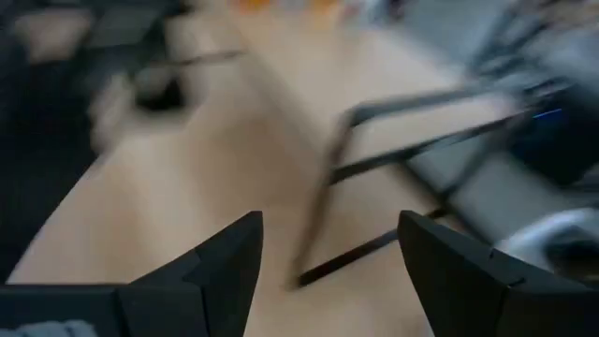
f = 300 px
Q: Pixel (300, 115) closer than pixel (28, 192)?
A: no
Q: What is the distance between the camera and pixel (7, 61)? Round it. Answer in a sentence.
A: It's roughly 0.09 m from the lens.
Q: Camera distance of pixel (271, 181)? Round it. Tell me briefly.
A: 0.34 m from the camera.
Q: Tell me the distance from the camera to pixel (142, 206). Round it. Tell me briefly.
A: Roughly 0.29 m.
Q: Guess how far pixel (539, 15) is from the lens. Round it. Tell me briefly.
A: Maybe 1.88 m.
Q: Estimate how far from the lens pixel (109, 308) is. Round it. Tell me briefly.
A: 0.03 m from the camera.
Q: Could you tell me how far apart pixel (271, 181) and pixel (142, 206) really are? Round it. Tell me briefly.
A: Somewhere around 0.13 m.
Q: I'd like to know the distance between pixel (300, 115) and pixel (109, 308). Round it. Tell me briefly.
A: Close to 0.16 m.
